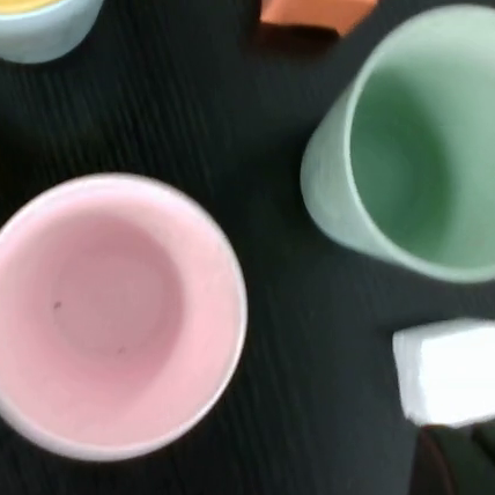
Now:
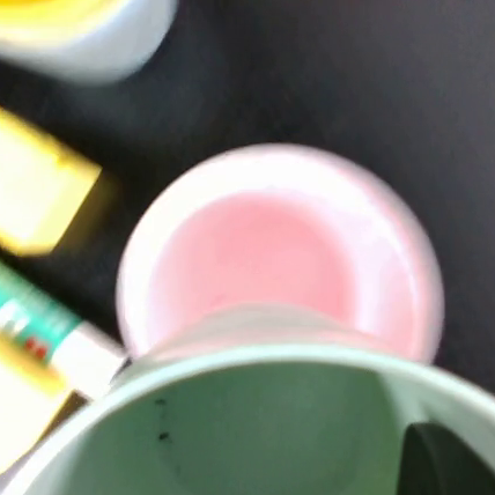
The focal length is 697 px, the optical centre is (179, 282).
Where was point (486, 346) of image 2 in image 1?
[268, 397]
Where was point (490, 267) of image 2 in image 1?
[286, 331]
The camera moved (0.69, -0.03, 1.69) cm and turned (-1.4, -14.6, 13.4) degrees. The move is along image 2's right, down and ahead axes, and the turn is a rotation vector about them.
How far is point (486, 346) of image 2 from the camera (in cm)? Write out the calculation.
In image 1: (268, 397)
Lens distortion: small
With the camera's turn undone = (268, 397) rotated by (1.4, 14.6, -13.4) degrees = (481, 340)
Parallax in y = 340 - 346 = -6 px, too small to triangulate
Estimated depth ≈ 26.2 cm
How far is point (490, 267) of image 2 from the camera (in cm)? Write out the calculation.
In image 1: (286, 331)
Lens distortion: small
With the camera's turn undone = (286, 331) rotated by (1.4, 14.6, -13.4) degrees = (485, 267)
Parallax in x = 485 - 490 = -5 px, too small to triangulate
Estimated depth ≈ 26.2 cm
